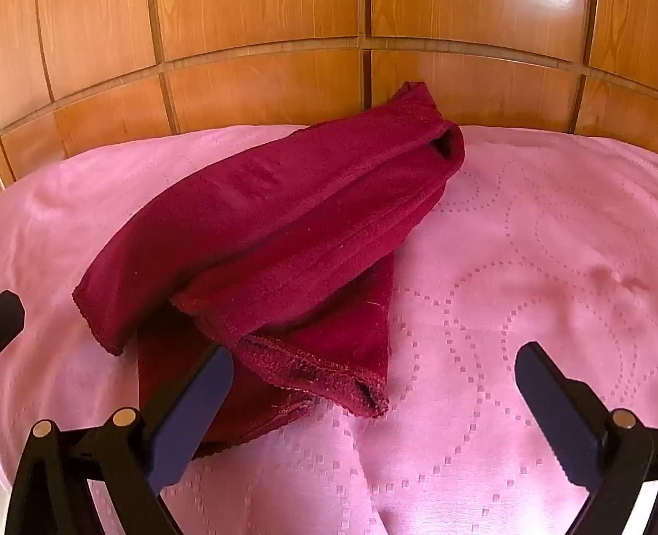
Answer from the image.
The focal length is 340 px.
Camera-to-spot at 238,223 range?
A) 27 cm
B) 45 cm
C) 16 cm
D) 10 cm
A) 27 cm

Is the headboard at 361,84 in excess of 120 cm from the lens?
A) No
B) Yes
A) No

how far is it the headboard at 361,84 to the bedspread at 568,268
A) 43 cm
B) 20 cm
A) 43 cm

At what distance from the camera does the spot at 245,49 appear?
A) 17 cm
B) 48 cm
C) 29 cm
B) 48 cm

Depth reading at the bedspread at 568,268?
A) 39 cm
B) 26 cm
B) 26 cm

